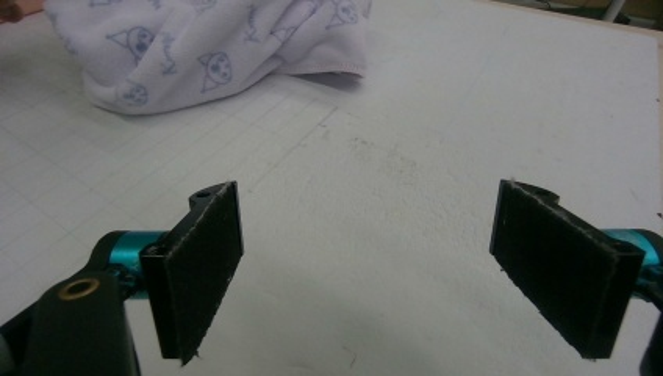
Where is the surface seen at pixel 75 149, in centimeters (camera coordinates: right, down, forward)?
(-16.8, -2.5, 22.2)

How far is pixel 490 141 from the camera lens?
223mm

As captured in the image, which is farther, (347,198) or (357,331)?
(347,198)

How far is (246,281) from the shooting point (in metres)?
0.158

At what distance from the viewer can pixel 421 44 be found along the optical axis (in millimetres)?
318

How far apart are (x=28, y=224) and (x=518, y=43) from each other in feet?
1.309

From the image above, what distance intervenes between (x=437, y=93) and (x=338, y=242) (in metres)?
0.156

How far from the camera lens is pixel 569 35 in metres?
0.330

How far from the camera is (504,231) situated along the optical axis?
0.309 ft

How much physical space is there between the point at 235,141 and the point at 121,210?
78mm

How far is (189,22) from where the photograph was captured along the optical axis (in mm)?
221

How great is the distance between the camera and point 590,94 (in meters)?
0.260

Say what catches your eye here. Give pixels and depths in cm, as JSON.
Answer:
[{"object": "towel", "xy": [204, 50], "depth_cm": 23.0}]

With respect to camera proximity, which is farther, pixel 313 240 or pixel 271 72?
pixel 271 72

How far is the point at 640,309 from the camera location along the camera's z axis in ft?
0.483

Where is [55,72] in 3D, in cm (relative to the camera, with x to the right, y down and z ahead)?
(-23.7, -9.9, 29.1)

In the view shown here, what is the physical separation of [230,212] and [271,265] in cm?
7.6

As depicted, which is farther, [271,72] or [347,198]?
[271,72]
